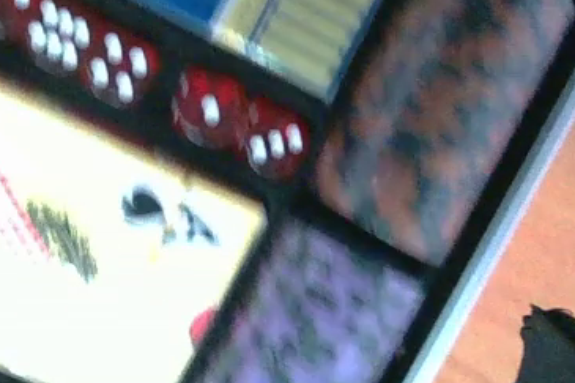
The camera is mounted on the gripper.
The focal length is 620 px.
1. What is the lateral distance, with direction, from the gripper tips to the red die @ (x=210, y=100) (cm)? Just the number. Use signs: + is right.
-0.5
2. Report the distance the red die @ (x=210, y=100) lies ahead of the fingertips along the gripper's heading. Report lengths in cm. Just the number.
7.0
